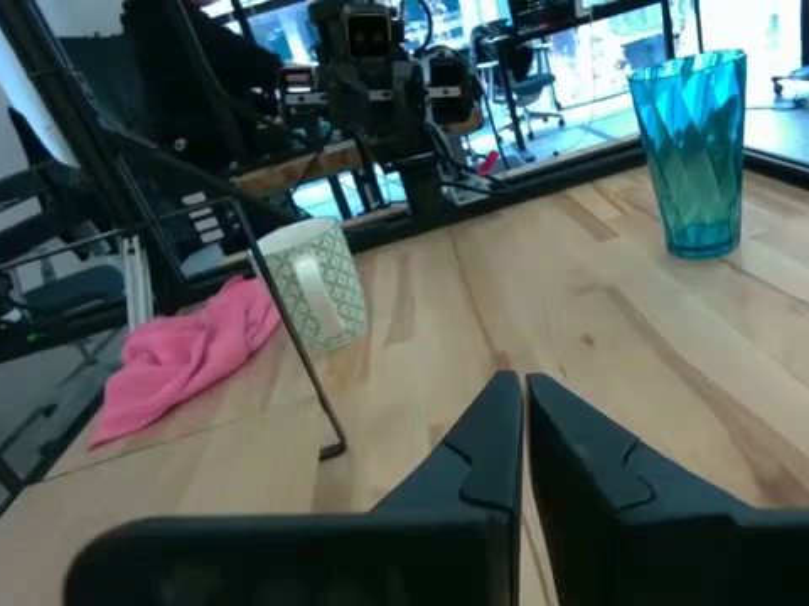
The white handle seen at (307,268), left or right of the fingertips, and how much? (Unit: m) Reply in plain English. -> The lateral offset of the white handle seen at (307,268) from the gripper fingertips is 0.154 metres left.
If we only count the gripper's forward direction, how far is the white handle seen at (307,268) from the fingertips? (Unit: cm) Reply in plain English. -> The axial distance from the jaws to the white handle seen at (307,268) is 32.8 centimetres.
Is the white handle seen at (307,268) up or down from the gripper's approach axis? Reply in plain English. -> To aim directly at the white handle seen at (307,268), the end effector must shift, in its own frame, down.
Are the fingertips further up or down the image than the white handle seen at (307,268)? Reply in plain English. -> The fingertips are further down in the image.
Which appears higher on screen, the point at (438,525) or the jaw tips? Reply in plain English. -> The jaw tips are higher in the picture.
